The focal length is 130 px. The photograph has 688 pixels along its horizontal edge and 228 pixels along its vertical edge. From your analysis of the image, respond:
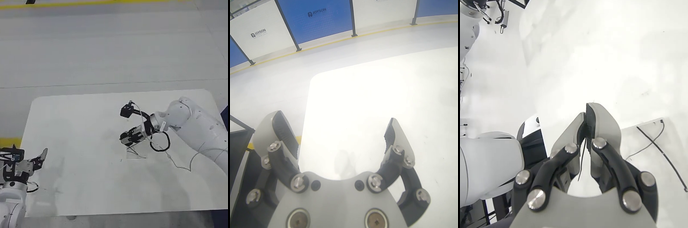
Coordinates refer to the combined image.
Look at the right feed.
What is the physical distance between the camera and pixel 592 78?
0.796ft

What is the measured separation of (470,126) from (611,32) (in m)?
4.310

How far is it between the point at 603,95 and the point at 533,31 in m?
0.330

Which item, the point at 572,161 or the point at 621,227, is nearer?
the point at 621,227

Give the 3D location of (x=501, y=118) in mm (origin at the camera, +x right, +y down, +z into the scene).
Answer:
(-1226, 78, 2245)

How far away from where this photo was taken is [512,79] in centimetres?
200.3

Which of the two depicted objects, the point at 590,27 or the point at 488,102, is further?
the point at 488,102

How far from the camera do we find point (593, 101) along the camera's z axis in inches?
9.49

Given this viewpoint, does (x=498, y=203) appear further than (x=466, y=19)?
Yes

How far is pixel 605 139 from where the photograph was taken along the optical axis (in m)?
0.098

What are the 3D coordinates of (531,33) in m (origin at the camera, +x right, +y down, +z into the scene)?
(-0.130, -0.251, 0.399)

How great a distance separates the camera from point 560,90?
0.993 feet

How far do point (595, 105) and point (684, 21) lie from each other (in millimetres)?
163

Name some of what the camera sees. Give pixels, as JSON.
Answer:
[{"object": "thin black zip tie", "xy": [582, 161]}, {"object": "clear sheet", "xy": [643, 126]}]

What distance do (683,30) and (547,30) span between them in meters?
0.308

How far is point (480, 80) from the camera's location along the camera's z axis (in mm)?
2924

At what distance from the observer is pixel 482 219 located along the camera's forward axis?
142.7 cm

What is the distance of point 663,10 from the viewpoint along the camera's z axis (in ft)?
0.528
